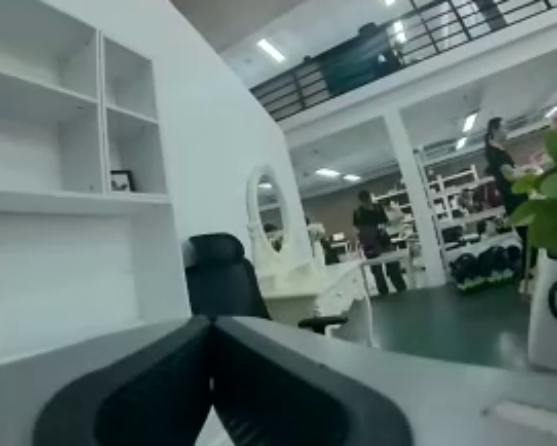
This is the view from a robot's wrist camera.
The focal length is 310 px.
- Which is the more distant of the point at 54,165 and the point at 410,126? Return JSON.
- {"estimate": "point at 410,126"}
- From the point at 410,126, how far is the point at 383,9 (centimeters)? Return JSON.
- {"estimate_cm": 213.8}
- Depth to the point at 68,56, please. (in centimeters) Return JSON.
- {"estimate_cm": 88.7}
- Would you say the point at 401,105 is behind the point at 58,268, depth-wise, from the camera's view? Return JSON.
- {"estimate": true}
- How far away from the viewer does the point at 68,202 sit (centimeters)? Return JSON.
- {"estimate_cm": 75.6}
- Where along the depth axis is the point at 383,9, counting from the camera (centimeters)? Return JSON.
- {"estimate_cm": 458.3}
